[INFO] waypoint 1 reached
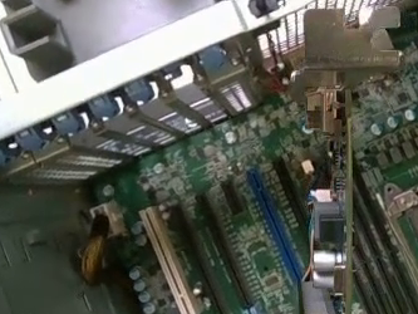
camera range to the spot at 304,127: 36.0 cm
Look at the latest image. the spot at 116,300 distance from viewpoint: 35.9 cm
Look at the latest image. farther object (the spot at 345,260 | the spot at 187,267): the spot at 187,267
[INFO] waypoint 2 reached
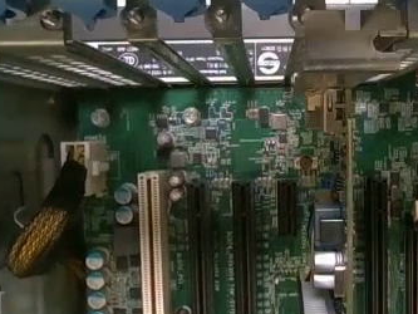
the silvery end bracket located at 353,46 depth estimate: 11.8 cm
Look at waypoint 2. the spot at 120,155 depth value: 23.8 cm
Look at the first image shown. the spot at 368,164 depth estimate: 35.0 cm
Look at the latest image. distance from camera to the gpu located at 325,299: 13.4 cm
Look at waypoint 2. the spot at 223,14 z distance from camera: 11.9 cm
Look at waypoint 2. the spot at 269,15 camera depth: 11.4 cm
